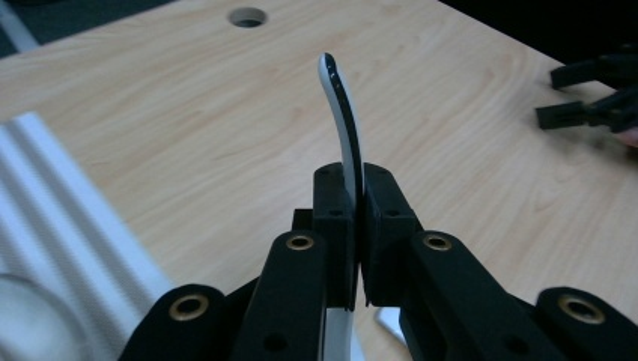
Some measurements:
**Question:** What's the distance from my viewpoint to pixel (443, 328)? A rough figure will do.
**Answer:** 0.06 meters

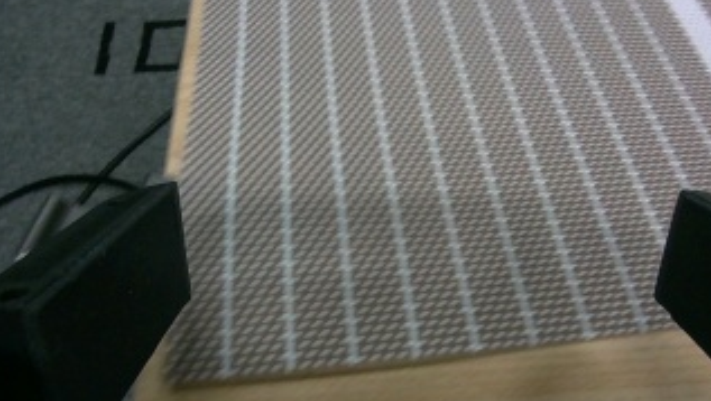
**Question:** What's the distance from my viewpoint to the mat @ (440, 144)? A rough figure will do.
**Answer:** 0.13 meters

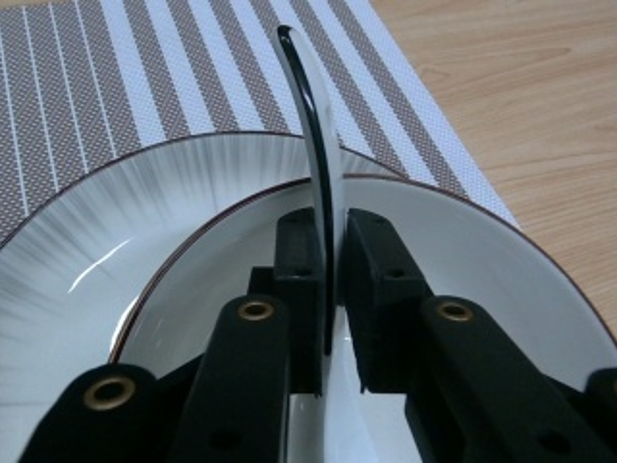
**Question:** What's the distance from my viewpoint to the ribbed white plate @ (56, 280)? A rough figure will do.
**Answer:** 0.14 meters

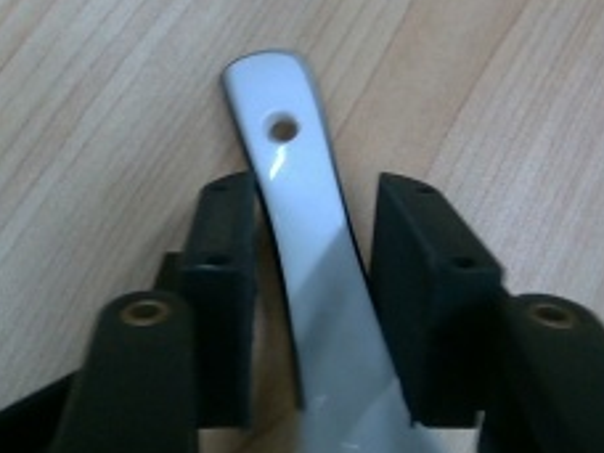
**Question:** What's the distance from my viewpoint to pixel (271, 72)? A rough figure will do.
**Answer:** 0.11 meters

